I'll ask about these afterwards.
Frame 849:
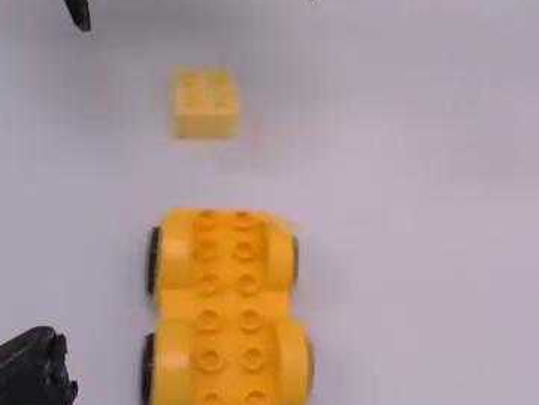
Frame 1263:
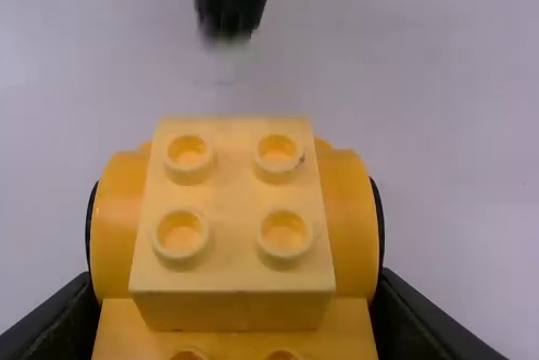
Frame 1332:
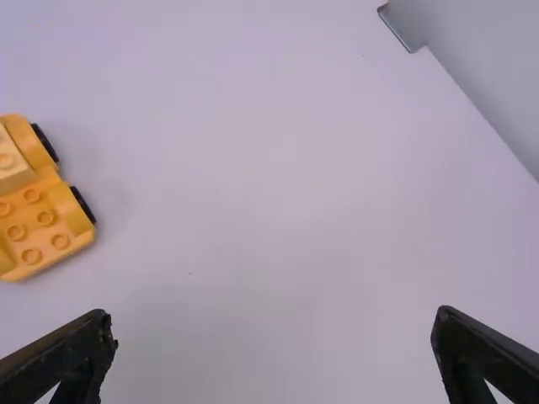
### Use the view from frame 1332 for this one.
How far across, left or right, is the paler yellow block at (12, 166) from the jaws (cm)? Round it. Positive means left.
14

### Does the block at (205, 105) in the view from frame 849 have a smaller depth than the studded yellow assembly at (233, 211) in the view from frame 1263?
Nope.

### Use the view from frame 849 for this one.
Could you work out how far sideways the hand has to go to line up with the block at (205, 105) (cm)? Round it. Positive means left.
8

